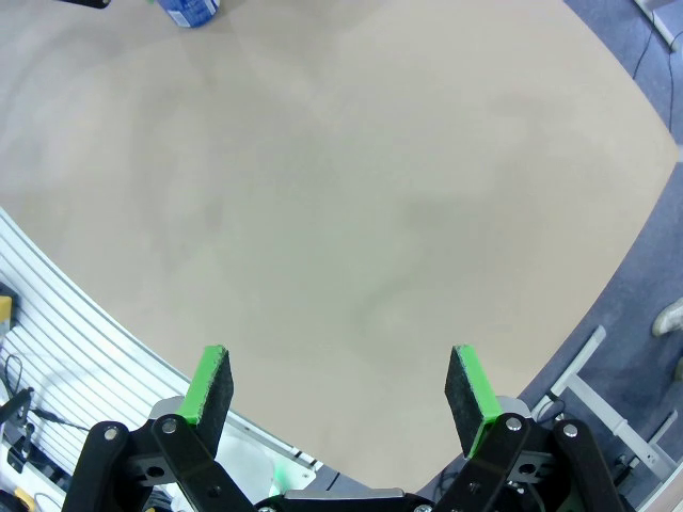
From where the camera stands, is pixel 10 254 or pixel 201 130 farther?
pixel 10 254

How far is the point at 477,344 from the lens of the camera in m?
0.40

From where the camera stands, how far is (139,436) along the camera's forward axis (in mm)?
88

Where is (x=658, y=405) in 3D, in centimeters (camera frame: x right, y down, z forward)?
(165.3, 74.6, 143.1)

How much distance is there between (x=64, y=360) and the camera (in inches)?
21.12

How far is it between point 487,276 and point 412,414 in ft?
0.58

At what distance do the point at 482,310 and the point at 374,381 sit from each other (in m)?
0.14

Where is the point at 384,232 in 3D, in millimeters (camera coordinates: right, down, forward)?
(40, -30, 368)

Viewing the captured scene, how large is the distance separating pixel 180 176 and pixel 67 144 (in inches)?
6.20

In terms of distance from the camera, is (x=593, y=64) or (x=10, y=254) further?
(x=10, y=254)

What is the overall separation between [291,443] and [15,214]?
44.8 centimetres

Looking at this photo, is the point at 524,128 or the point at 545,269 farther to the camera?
the point at 545,269

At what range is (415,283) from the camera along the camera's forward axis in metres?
0.38

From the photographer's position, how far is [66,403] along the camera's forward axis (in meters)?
0.56

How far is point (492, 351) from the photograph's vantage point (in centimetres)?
39.7

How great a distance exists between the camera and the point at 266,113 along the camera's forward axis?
0.34m

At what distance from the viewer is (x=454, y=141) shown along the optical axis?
1.154 ft
